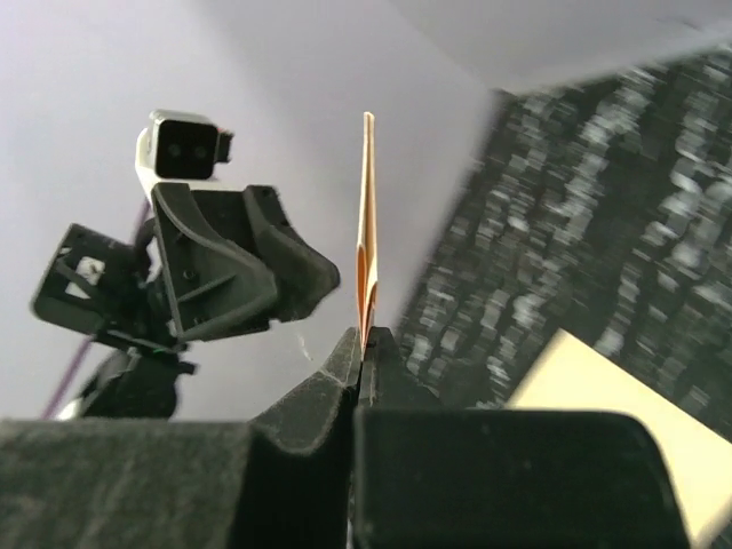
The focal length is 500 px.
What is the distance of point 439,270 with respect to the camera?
0.777 metres

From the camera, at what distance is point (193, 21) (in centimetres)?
67.8

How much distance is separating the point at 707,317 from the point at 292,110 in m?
0.599

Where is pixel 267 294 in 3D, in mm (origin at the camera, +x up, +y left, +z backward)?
(-10, 51, -259)

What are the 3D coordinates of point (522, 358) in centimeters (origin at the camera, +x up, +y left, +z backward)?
(-9.8, -18.2, -56.6)

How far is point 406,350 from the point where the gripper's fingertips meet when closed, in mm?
618

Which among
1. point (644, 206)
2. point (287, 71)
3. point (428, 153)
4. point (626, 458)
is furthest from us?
point (428, 153)

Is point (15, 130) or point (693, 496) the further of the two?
point (15, 130)

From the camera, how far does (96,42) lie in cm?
63.6

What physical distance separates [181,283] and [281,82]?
52.4 centimetres

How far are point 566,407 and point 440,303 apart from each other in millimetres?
281

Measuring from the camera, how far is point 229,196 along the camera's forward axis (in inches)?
13.61

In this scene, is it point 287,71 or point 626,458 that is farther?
point 287,71

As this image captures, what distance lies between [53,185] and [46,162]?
0.093 feet

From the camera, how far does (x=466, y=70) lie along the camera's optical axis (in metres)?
0.871

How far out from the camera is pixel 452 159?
88.2 cm

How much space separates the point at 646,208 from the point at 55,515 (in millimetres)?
587

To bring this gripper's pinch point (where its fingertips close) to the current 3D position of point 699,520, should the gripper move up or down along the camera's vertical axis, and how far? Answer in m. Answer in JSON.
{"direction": "down", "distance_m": 0.168}

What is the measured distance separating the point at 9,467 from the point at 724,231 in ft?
1.768

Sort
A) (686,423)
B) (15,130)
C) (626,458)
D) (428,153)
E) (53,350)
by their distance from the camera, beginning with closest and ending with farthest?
(626,458)
(686,423)
(15,130)
(53,350)
(428,153)

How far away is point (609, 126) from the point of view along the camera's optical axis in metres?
0.613

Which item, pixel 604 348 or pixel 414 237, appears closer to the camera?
pixel 604 348

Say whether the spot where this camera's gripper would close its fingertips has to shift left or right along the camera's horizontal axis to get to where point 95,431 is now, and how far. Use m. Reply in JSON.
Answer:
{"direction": "left", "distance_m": 0.018}

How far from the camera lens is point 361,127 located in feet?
2.626

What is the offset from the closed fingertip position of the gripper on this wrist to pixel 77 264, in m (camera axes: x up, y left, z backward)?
(0.026, 0.197, -0.198)

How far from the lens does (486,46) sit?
2.584 ft

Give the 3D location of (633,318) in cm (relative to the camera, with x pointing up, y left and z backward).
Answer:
(-4.3, -26.4, -47.3)
